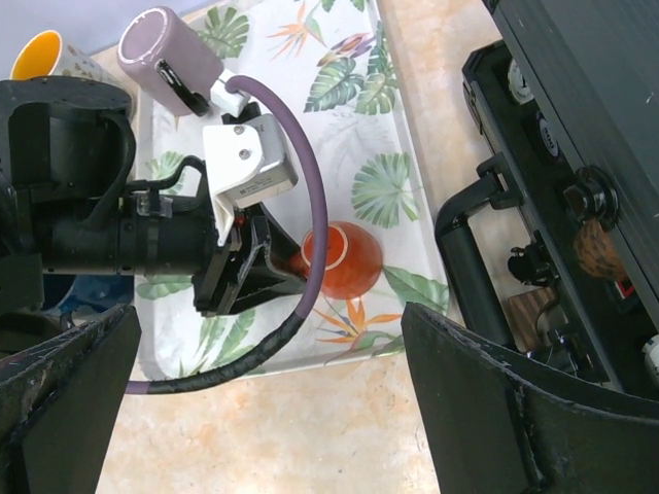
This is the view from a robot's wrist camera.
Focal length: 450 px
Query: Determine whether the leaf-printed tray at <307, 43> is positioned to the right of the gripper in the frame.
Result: yes
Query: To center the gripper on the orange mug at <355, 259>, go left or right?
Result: right
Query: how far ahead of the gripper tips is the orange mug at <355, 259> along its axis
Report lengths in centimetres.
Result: 13.9 cm
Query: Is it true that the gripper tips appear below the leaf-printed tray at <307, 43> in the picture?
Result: yes
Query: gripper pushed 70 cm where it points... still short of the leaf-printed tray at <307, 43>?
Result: no
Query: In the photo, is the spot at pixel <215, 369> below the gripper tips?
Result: yes
